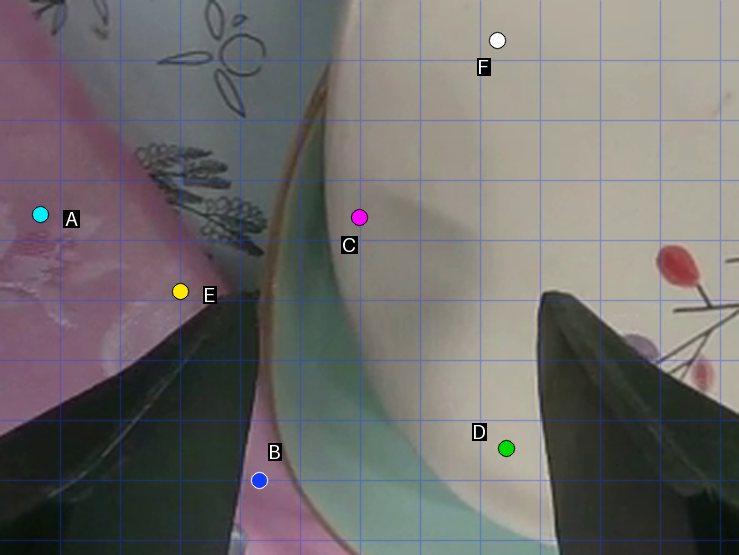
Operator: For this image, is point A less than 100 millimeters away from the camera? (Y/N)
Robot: N
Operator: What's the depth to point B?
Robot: 205 millimeters
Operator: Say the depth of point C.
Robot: 149 millimeters
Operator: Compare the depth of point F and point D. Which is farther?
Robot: point D
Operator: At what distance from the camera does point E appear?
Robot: 169 millimeters
